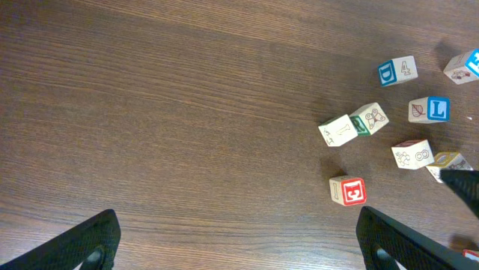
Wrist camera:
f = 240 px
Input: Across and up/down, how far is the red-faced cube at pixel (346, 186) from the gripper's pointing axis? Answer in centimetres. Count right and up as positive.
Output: [13.0, -11.3]
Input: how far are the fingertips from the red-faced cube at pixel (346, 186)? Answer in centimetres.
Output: 24.0
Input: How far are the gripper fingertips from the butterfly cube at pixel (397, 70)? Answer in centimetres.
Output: 31.6
